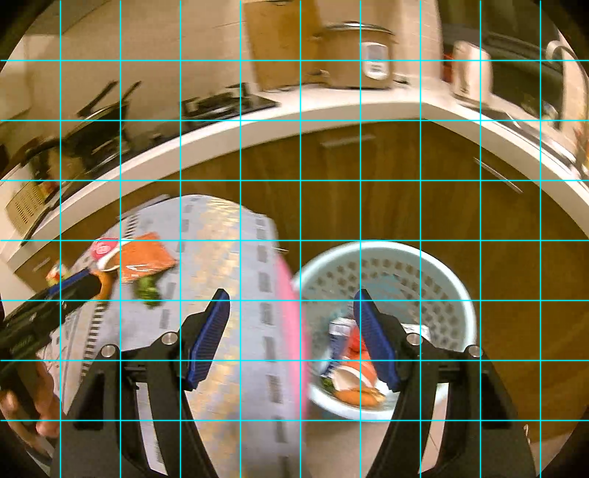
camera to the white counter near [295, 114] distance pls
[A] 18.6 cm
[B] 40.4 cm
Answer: B
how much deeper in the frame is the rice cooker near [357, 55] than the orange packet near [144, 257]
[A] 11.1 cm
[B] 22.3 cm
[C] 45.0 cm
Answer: B
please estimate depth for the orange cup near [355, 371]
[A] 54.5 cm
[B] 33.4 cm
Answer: B
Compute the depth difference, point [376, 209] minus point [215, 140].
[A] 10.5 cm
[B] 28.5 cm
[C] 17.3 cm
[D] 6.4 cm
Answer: B
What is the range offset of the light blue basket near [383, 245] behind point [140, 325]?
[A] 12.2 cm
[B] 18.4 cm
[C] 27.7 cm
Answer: A
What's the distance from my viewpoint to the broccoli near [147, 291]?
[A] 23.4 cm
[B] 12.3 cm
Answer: A
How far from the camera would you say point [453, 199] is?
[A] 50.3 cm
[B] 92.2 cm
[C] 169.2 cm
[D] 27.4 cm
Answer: A
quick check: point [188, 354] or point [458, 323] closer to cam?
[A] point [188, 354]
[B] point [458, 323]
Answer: A
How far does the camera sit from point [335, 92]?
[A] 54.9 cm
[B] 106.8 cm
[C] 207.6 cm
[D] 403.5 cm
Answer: A
